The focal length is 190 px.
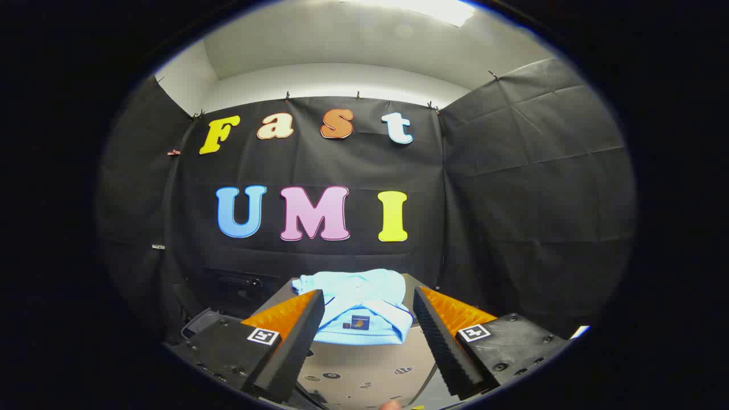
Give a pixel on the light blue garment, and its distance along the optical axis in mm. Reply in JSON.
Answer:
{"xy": [361, 304], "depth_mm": 301}

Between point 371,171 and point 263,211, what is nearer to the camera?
point 263,211

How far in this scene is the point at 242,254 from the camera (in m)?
0.801

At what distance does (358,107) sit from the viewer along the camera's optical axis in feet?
3.589

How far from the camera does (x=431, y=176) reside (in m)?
1.112

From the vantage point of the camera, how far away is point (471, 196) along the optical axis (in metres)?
0.910

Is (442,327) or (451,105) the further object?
(451,105)

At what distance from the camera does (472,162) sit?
90.3 cm

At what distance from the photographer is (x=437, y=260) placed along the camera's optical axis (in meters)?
1.039

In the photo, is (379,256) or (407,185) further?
(407,185)

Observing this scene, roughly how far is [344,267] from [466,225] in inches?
27.79

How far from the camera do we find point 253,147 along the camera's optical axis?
911 mm

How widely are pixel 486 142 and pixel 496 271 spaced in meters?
0.777

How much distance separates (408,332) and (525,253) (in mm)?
705

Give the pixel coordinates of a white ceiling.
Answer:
[342, 51]

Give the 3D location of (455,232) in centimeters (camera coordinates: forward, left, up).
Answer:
(98.6, -49.3, -13.0)

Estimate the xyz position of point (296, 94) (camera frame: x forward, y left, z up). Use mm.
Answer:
(1046, 552, 1023)

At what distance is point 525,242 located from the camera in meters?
0.594

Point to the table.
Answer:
(364, 370)

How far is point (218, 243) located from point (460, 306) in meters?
1.130
